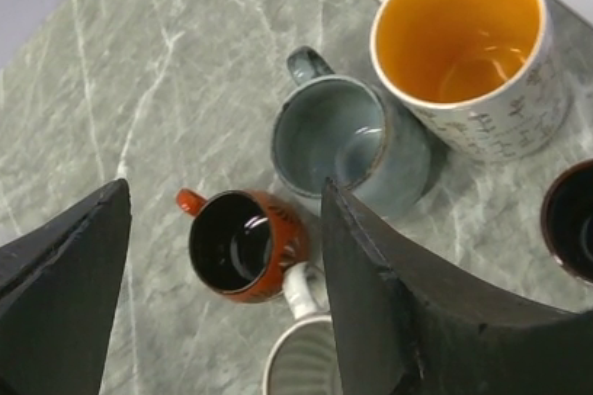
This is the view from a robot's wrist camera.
Q1. Suppose the red-brown mug at 249,235 stays put and the grey-teal mug at 342,132 gets nudged toward it. Seen from the camera, does the grey-teal mug at 342,132 slide left or right?
[a] right
[b] left
A1. b

Q2. Suppose the red-brown mug at 249,235 slid a tiny bit left within the picture. Would its on-screen distance from the grey-teal mug at 342,132 grow?
[a] yes
[b] no
A2. a

